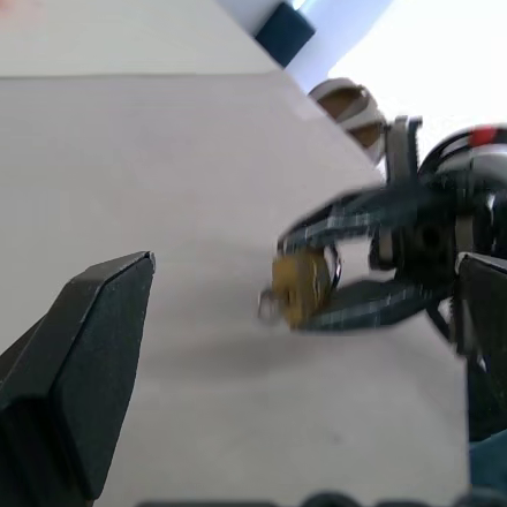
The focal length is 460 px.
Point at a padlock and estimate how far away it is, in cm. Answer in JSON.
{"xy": [301, 289], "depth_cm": 14.8}
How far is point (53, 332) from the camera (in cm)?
6.7
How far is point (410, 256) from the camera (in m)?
0.200
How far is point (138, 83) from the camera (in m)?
0.365
